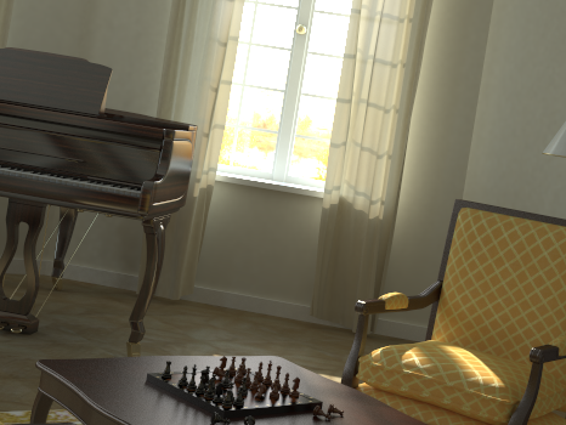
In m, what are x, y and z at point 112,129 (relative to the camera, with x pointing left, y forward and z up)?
(0.83, 5.27, 0.41)

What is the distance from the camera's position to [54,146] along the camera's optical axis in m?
5.32

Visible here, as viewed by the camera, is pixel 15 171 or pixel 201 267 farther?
pixel 201 267

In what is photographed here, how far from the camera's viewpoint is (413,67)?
6.84 meters

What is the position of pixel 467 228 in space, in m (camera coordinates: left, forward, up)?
(-0.71, 4.13, -0.06)

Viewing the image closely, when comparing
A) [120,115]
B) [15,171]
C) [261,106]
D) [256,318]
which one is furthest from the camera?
[261,106]

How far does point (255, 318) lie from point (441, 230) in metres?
1.33

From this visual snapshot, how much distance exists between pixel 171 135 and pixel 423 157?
229cm

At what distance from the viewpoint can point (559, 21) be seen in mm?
6414

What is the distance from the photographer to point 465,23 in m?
6.89

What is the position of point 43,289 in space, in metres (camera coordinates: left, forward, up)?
(1.50, 6.88, -0.48)

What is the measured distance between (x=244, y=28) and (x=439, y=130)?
1554 millimetres

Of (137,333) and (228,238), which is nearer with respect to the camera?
(137,333)

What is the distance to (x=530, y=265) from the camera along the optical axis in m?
3.96

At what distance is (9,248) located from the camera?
5636 mm

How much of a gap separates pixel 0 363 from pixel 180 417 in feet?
7.83

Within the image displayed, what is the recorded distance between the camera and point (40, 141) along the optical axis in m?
5.33

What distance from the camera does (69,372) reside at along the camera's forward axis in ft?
10.2

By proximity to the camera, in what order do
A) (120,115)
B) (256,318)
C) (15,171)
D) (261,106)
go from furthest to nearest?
(261,106) > (256,318) > (120,115) > (15,171)

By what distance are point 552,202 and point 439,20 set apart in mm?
1430

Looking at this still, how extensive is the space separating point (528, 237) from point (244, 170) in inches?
146

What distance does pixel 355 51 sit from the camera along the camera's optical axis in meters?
6.84

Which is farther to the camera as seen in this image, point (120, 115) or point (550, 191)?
point (550, 191)
